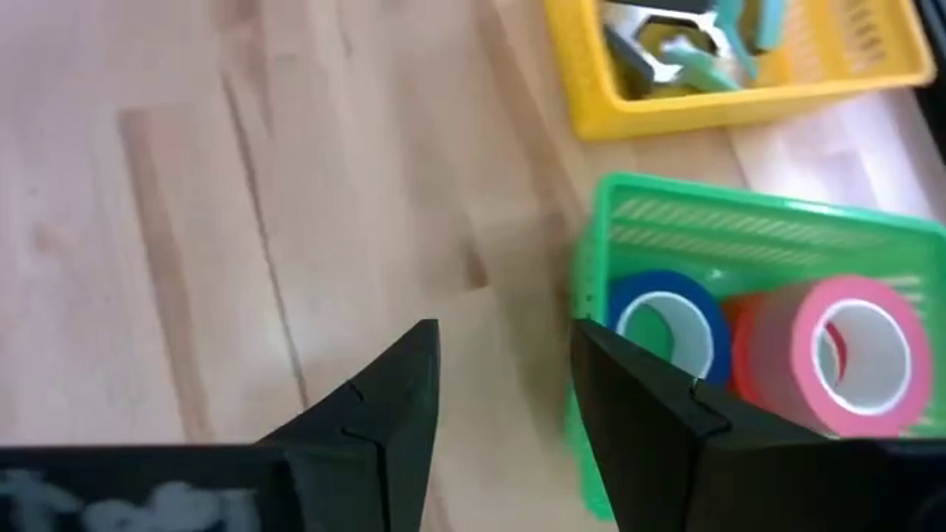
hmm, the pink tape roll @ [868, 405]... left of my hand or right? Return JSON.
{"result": "right"}

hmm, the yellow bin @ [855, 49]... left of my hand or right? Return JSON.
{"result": "right"}

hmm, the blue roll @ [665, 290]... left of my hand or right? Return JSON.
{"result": "right"}

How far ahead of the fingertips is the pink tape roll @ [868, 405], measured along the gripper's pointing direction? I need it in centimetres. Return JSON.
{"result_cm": 4.9}

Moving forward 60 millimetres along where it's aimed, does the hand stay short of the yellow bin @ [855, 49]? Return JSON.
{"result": true}

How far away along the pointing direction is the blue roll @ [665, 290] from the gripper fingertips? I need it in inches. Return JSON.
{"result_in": 3.2}

